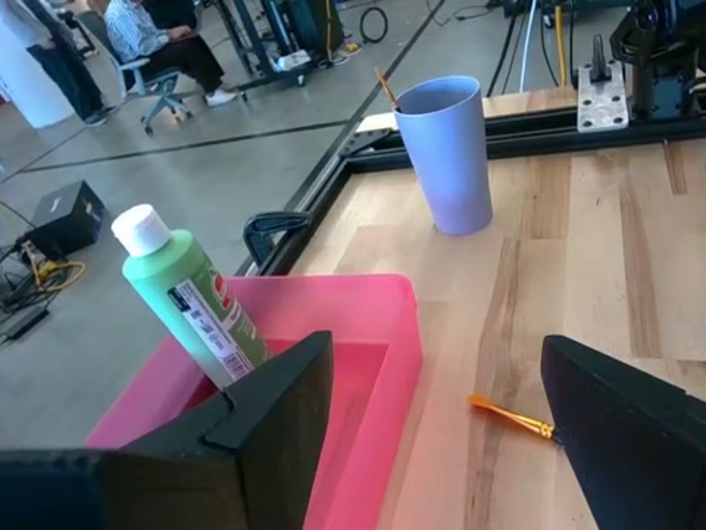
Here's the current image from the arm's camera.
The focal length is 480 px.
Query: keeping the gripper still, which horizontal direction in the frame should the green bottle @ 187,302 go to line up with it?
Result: Right.
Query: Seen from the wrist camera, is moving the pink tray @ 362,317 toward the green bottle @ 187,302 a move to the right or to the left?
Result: Left.
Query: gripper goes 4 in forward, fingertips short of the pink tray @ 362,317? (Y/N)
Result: Y.
